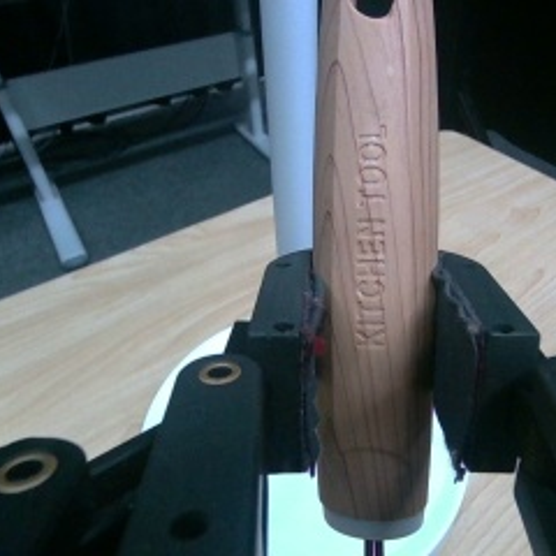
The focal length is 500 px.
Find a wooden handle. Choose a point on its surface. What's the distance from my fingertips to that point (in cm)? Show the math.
Where the fingertips would meet: pixel (369, 287), depth ~ 11.2 cm
Wooden handle: pixel (371, 265), depth ~ 9.2 cm
Forward = object depth - fingertip depth = 9.2 - 11.2 = -2.0 cm
Right of the fingertips ~ -0.1 cm
Down from the fingertips ~ -0.4 cm
Distance = sqrt(forward**2 + right**2 + down**2) = sqrt((-2.0)**2 + (-0.1)**2 + (-0.4)**2) = 2.0 cm
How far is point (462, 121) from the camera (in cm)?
156.5
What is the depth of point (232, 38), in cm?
154.3
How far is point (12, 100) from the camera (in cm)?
129.9
